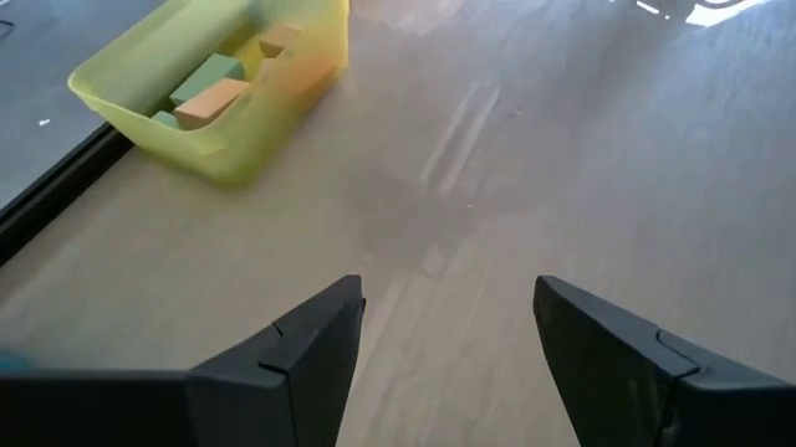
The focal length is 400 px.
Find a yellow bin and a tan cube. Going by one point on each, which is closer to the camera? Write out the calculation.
Yellow bin: at (126, 80), depth ≈ 30.1 cm
Tan cube: at (277, 37), depth ≈ 36.7 cm
Comparison: 30.1 < 36.7
Answer: yellow bin
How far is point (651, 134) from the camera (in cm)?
30.9
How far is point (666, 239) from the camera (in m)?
0.262
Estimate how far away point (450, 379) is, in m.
0.223
